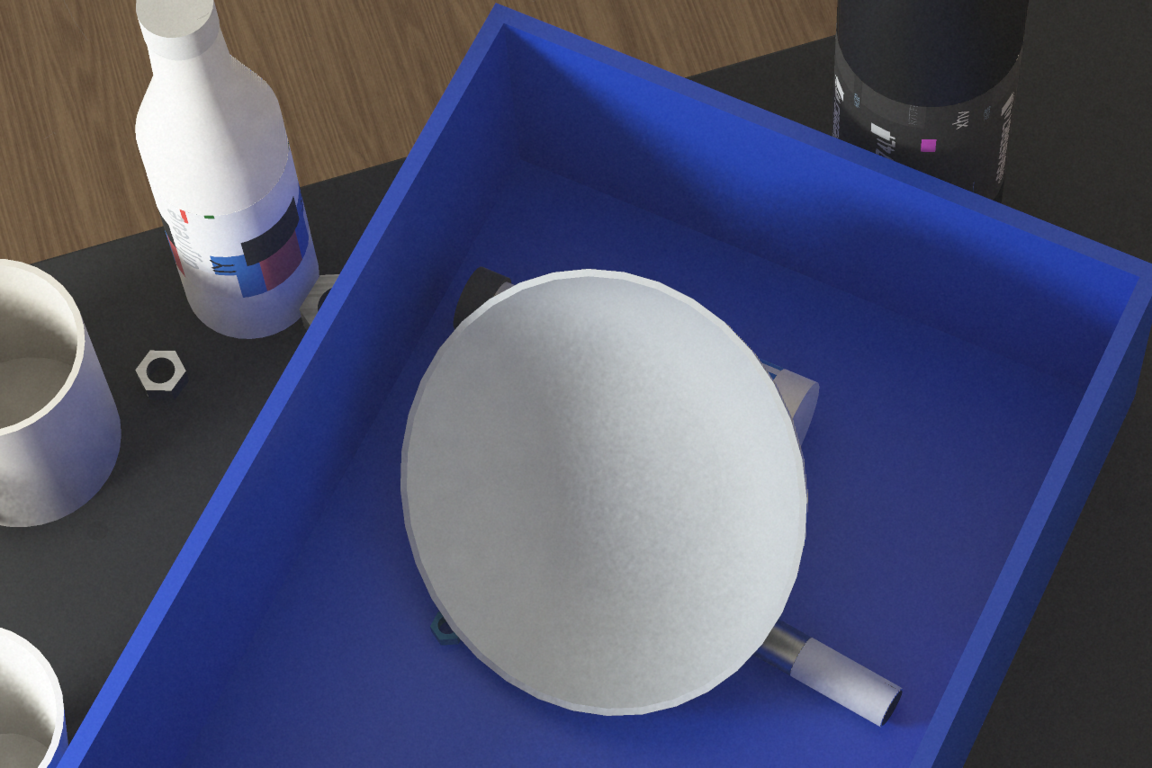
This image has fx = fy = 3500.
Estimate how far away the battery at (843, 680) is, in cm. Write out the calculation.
Real size ≈ 6.0 cm
Edge pixels: (767, 637), (894, 709)
Size in pixels = √((894 - 767)² + (709 - 637)²) = 146 px
Distance = focal length × real size / size in pixels = 3500 × 6.0 / 146 = 143.8 cm
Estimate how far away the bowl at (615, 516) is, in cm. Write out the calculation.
Real size ≈ 18.3 cm
Edge pixels: (510, 288), (698, 695)
Size in pixels = √((698 - 510)² + (695 - 288)²) = 448 px
Distance = focal length × real size / size in pixels = 3500 × 18.3 / 448 = 143.0 cm
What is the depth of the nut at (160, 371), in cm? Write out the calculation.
Real size ≈ 2.5 cm
Edge pixels: (149, 351), (175, 399)
Size in pixels = √((175 - 149)² + (399 - 351)²) = 55 px
Distance = focal length × real size / size in pixels = 3500 × 2.5 / 55 = 159.1 cm
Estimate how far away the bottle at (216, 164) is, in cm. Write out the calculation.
Real size ≈ 5.9 cm
Edge pixels: (149, 181), (289, 146)
Size in pixels = √((289 - 149)² + (181 - 146)²) = 144 px
Distance = focal length × real size / size in pixels = 3500 × 5.9 / 144 = 143.4 cm
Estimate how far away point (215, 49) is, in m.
1.362
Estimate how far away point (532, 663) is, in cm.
145.9
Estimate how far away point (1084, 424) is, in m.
1.373
